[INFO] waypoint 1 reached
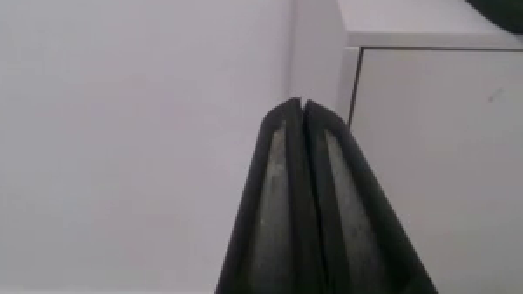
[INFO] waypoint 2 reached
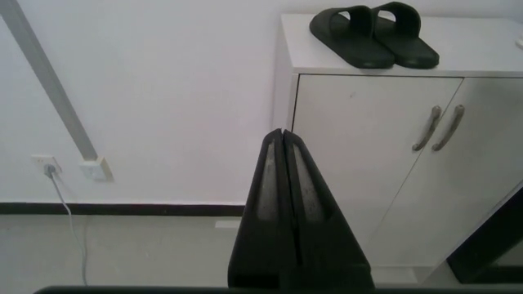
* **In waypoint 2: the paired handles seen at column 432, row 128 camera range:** 40.8 centimetres
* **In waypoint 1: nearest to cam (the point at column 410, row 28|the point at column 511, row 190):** the point at column 410, row 28
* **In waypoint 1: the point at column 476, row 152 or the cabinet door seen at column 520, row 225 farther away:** the cabinet door seen at column 520, row 225
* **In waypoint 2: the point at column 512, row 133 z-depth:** 44.1 centimetres
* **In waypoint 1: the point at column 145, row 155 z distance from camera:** 68.3 centimetres
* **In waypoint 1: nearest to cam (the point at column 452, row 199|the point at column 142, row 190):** the point at column 452, row 199
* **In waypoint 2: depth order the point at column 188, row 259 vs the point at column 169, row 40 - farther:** the point at column 188, row 259
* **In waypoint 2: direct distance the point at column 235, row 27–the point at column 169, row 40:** 14.5 centimetres
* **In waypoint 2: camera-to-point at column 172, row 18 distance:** 54.4 centimetres
